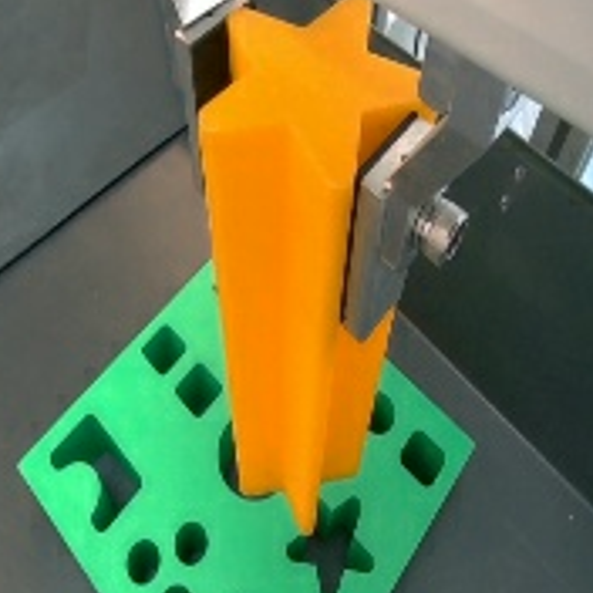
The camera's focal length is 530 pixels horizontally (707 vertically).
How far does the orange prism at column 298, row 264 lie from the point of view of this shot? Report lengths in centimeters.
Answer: 13.3 centimeters
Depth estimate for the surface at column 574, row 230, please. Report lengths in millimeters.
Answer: 347 millimeters
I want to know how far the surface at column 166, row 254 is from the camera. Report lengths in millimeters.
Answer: 504 millimeters
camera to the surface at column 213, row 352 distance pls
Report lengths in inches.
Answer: 15.7 inches
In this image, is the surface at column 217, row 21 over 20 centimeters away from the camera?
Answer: no
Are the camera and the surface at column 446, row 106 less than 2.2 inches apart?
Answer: no
